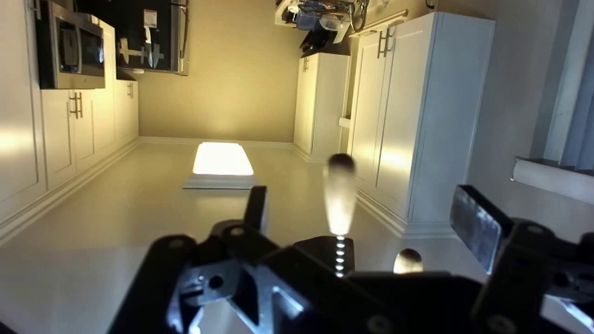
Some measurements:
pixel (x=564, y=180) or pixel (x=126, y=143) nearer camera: Pixel (x=564, y=180).
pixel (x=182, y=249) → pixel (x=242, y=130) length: 381 cm.
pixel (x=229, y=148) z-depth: 333 cm.
